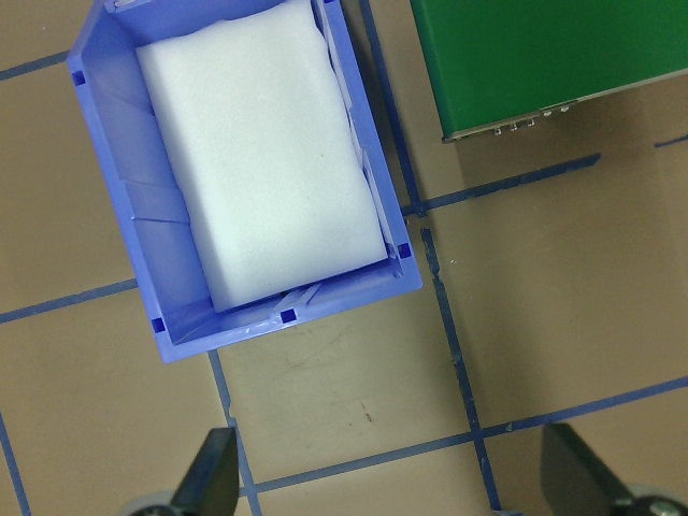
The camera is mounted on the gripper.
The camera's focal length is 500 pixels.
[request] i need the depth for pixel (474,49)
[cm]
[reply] 40.9
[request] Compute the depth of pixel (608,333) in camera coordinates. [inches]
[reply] 19.2
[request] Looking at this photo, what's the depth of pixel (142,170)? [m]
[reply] 0.403
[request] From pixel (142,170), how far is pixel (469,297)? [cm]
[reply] 31.9
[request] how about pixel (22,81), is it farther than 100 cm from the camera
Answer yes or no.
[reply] No
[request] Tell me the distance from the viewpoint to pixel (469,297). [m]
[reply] 0.491
